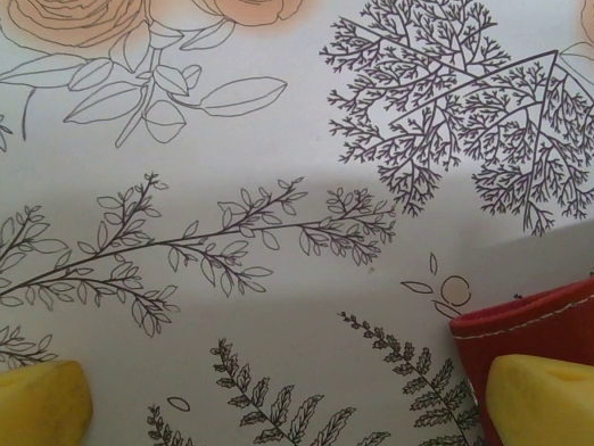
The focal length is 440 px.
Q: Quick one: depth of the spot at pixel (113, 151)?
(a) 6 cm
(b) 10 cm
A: b
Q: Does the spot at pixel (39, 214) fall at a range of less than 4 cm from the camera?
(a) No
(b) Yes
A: a
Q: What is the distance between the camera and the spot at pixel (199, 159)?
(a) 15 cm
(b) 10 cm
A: b
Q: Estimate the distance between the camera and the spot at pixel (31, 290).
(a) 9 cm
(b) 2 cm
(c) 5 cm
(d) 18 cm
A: a
